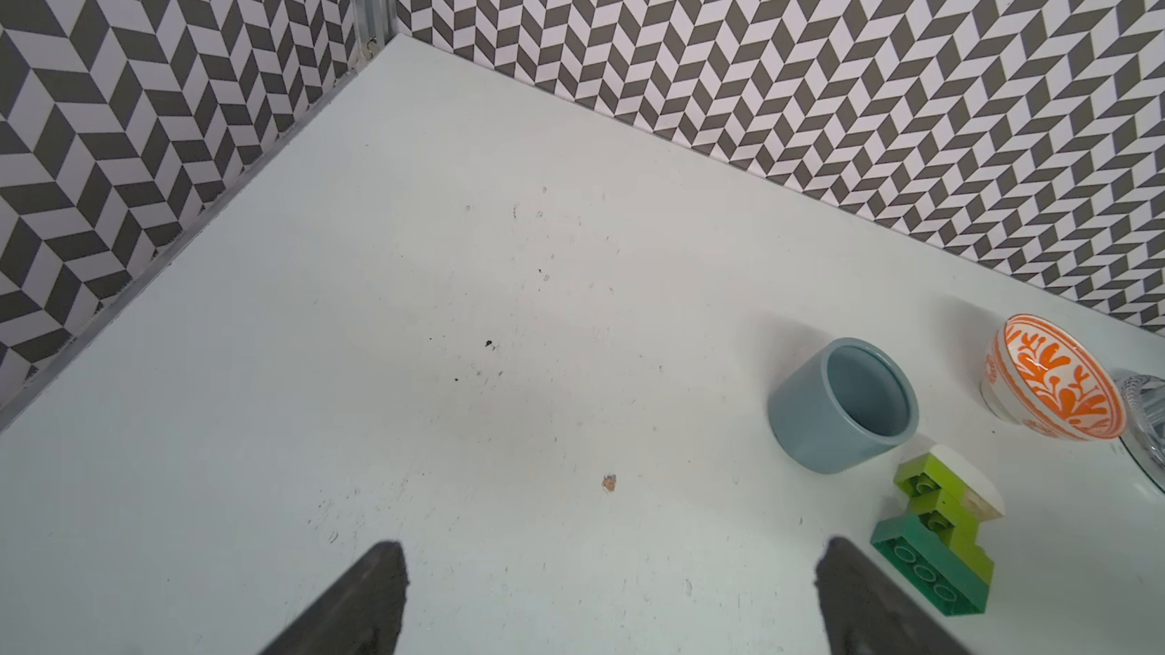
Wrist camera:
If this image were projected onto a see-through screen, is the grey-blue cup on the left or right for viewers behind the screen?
Left
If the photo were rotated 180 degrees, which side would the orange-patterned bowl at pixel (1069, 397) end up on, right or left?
Left
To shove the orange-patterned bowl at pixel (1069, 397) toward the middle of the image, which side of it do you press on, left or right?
Right
